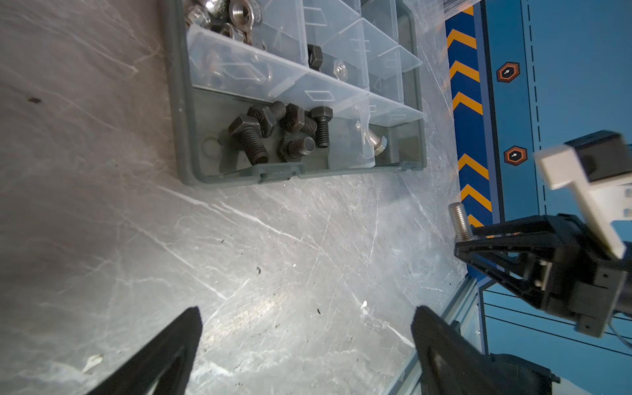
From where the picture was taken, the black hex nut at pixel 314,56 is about 207 millimetres away.
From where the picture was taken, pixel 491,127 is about 589 millimetres away.
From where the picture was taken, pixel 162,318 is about 137 millimetres away.
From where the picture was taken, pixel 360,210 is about 281 millimetres away.
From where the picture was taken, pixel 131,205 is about 129 millimetres away.
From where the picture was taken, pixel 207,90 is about 158 millimetres away.
